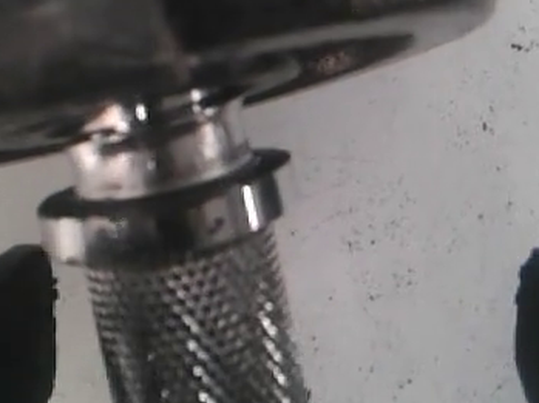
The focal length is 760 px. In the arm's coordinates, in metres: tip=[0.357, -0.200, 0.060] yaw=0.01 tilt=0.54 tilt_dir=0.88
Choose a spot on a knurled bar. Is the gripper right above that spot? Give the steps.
Knurled bar: pixel (207, 382)
Spot straight below the gripper: (224, 263)
Gap right in the image ~ -0.021 m
Gap up in the image ~ -0.001 m
Image right, in the arm's axes = (cos(yaw), sin(yaw)) = (cos(0.01), sin(0.01)) = (1.000, 0.010)
Image up, in the arm's axes = (-sin(yaw), cos(yaw)) = (-0.010, 1.000)
Move = gap right * image right + gap up * image up = -0.021 * (1.000, 0.010) + (-0.001) * (-0.010, 1.000) = (-0.021, -0.001) m
Target = tip + move = (0.357, -0.200) + (-0.021, -0.001) = (0.336, -0.201) m
Distance to move = sqrt((-0.021)**2 + (-0.001)**2) = 0.021 m
Lined up (within 0.02 m)? 0.021 >= 0.02, so no
